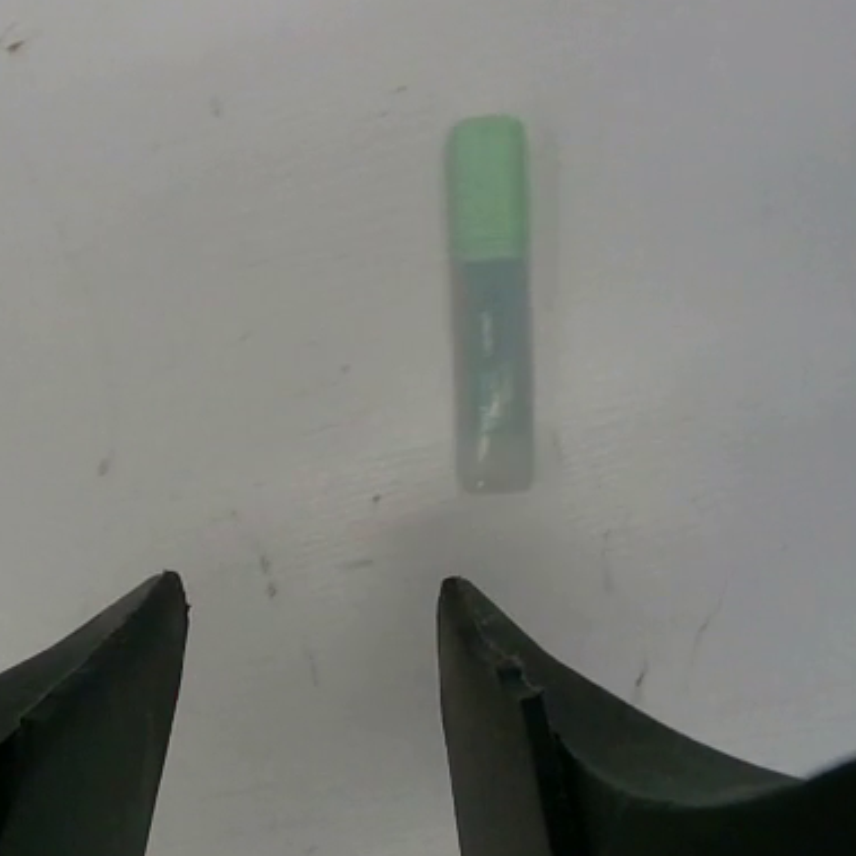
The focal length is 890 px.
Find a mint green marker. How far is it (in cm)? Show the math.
Location: (491, 364)
Opposite edges: (486, 116), (494, 491)
Apparent size = sqrt((494 - 486)^2 + (491 - 116)^2) = 375 px
Real size ≈ 11.8 cm
Depth = focal length * real size / apparent size = 890 * 11.8 / 375 = 28.0 cm
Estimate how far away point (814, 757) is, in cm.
27.5
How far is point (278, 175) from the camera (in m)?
0.301
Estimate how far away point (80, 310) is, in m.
0.313
